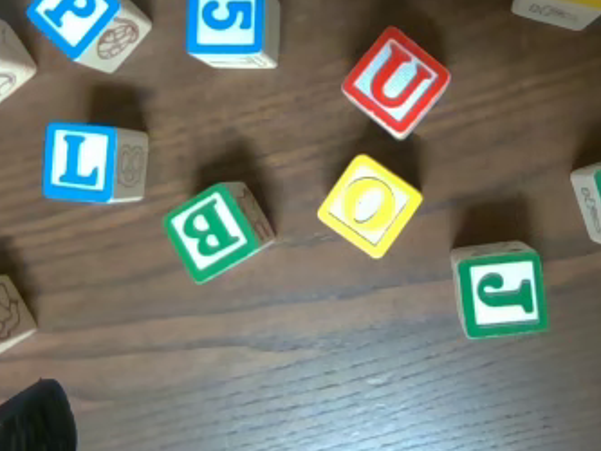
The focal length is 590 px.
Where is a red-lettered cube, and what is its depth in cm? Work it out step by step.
Position in the image: (396, 87)
Edges: (370, 116), (423, 51)
Span in the image = sqrt((423 - 370)^2 + (116 - 51)^2) = 84 px
True span: about 3.1 cm
Distance = focal length * true span / span in the image = 590 * 3.1 / 84 = 21.8 cm
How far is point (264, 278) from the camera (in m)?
0.257
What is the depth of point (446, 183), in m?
0.247
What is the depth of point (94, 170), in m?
0.232
